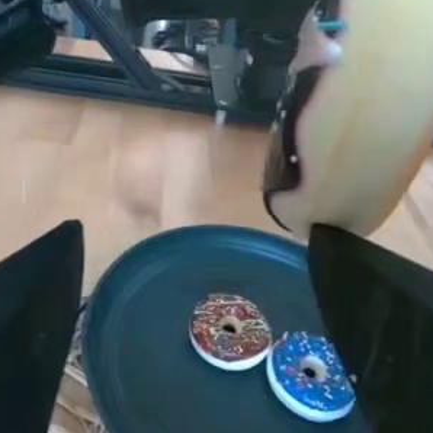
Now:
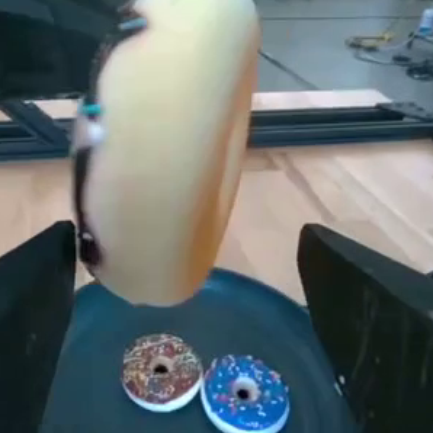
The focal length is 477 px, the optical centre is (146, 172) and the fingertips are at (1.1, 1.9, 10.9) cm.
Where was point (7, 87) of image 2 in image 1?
[175, 5]
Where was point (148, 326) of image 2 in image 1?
[224, 285]
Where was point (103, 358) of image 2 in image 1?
[176, 302]
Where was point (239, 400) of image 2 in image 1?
[306, 377]
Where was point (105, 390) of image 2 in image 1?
[171, 334]
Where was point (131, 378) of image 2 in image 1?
[200, 329]
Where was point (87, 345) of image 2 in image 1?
[162, 286]
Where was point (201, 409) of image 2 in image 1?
[264, 376]
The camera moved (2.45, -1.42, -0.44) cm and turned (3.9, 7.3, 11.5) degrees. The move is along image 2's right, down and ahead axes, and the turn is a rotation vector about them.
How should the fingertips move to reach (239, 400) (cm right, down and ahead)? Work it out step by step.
Match in image 1: (306, 377)
Lens distortion: small
With the camera's turn undone = (306, 377) rotated by (-3.9, -7.3, -11.5) degrees = (285, 377)
Shift in x = 285 − 239 = 46 px
Pixels from centre = 285 − 146 = 139 px
Depth = (focal length × move right − pixels from centre × move ahead) ÷ shift = (477 × 2.45 − 139 × (-0.44)) ÷ 46 = (1168.65 − (-61.16)) ÷ 46 = 1229.81 ÷ 46 = 26.7 cm
Right of the camera = (x − centre x) × depth ÷ focal length = (239 − 146) × 26.7 ÷ 477 = 5.2 cm
Down from the camera = (y − centre y) × depth ÷ focal length = (400 − 172) × 26.7 ÷ 477 = 12.8 cm
Offset = (right, down, depth) − fingertips = (5.2, 12.8, 26.7) − (1.1, 1.9, 10.9) = (4.1, 10.9, 15.8) cm
Would closing now pinch that exact spot? no
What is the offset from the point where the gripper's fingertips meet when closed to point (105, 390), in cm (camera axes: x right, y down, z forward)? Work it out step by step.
Match in image 1: (171, 334)
Lens distortion: small
With the camera's turn undone = (171, 334) rotated by (-3.9, -7.3, -11.5) degrees = (146, 368)
Shift in x = 146 − 105 = 41 px
Pixels from centre = 146 − 146 = 0 px
Depth = (focal length × move right − pixels from centre × move ahead) ÷ shift = (477 × 2.45 − 0 × (-0.44)) ÷ 41 = (1168.65 − 0) ÷ 41 = 1168.65 ÷ 41 = 28.5 cm
Right of the camera = (x − centre x) × depth ÷ focal length = (105 − 146) × 28.5 ÷ 477 = -2.4 cm
Down from the camera = (y − centre y) × depth ÷ focal length = (390 − 172) × 28.5 ÷ 477 = 13.0 cm
Offset = (right, down, depth) − fingertips = (-2.4, 13.0, 28.5) − (1.1, 1.9, 10.9) = (-3.5, 11.1, 17.6) cm
Would closing now pinch that exact spot? no
